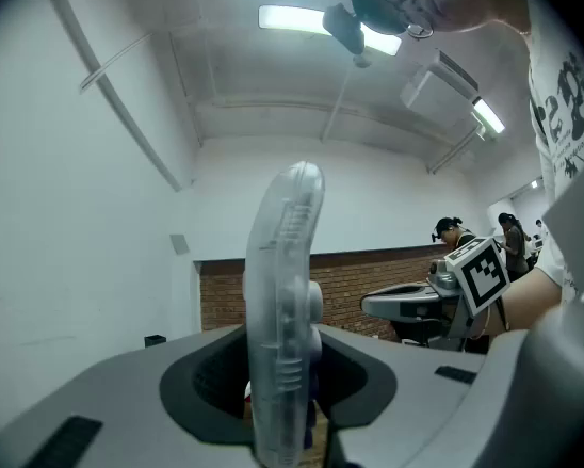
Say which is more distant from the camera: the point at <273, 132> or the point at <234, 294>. I think the point at <273, 132>.
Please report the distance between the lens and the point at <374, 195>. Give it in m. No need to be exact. Roughly 2.3 m.
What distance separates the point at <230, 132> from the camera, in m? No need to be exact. Estimated at 2.2 m.
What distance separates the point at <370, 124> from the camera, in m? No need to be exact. Somewhere near 2.3 m.
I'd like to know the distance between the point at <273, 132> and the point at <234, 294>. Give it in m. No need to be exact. I'd say 2.4 m.
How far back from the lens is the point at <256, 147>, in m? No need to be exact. Estimated at 2.2 m.
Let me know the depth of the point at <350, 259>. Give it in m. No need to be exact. Roughly 2.1 m from the viewpoint.
